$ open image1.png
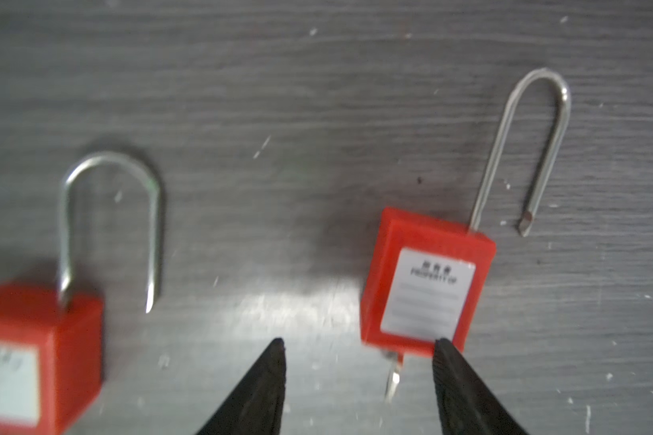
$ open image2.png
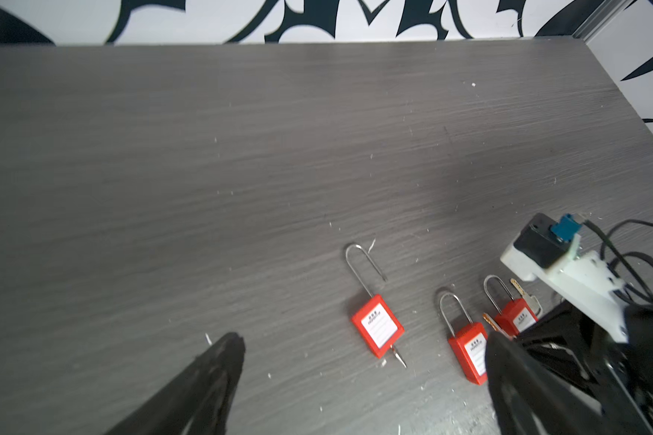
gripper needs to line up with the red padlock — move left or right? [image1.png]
left

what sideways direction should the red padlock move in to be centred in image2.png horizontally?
left

